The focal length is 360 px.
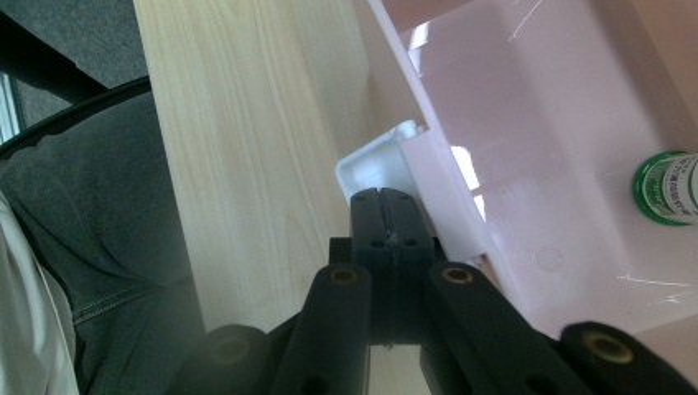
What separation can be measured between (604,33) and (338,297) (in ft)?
0.727

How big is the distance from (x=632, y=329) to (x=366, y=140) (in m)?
0.177

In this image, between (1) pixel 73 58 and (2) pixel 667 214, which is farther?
(1) pixel 73 58

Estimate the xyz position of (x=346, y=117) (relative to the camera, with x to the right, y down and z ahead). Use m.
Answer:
(-0.001, -0.049, 0.220)

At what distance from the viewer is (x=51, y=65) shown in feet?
1.323

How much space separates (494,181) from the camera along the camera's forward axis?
201 mm

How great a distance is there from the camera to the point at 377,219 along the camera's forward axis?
0.093m

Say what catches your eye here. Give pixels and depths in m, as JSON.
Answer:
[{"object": "bottle", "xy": [667, 188], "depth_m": 0.168}]

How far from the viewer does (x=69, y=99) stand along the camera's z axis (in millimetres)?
462

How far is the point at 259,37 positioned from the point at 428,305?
216 millimetres

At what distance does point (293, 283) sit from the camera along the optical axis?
0.219 m

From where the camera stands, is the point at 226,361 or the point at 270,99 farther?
the point at 270,99

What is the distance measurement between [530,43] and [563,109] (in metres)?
0.042

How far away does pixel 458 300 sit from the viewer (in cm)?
6.6

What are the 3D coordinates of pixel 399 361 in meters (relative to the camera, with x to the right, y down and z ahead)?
(0.030, 0.096, 0.208)

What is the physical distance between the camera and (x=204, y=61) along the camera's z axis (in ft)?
0.776

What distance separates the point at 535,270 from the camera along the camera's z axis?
19.6 centimetres

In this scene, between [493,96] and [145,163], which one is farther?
[145,163]
